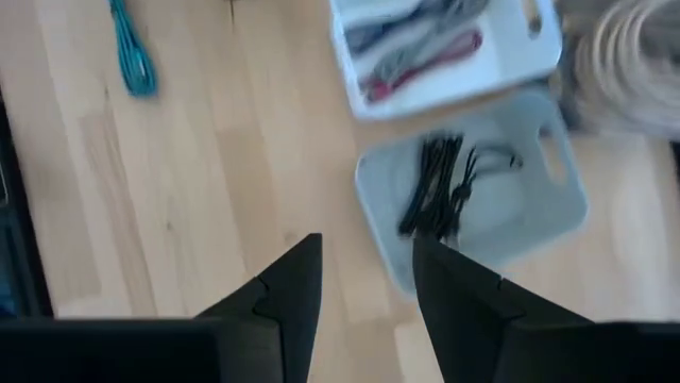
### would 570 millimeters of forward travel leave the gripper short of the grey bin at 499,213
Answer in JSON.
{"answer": false}

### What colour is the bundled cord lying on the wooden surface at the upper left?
The bundled cord is teal.

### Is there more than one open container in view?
Yes, two open containers are in view.

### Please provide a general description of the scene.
The view looks down on a wooden surface holding two open containers with cut-out handles, each containing bundled cords or cables. A separate bundle lies on the surface at the upper left, and a pale coil is at the upper right. Two dark gripper fingers extend into view from the bottom edge.

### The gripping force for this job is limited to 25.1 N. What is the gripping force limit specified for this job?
The gripping force limit is 25.1 N.

